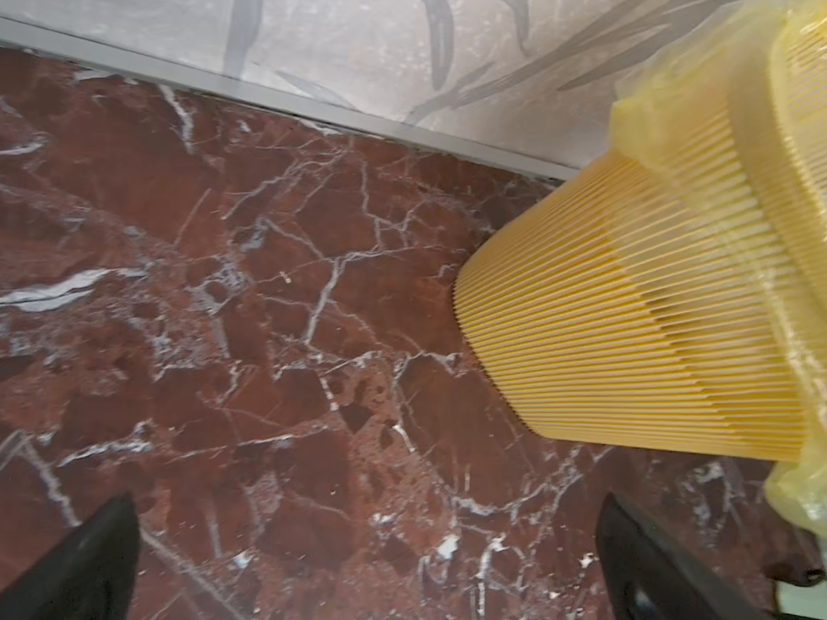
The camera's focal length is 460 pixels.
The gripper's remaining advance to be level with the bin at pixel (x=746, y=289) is 14 cm.
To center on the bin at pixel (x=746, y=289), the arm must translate right.
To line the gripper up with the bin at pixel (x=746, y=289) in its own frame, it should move 20 cm to the right and 3 cm down.
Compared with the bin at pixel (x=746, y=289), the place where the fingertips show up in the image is lower.
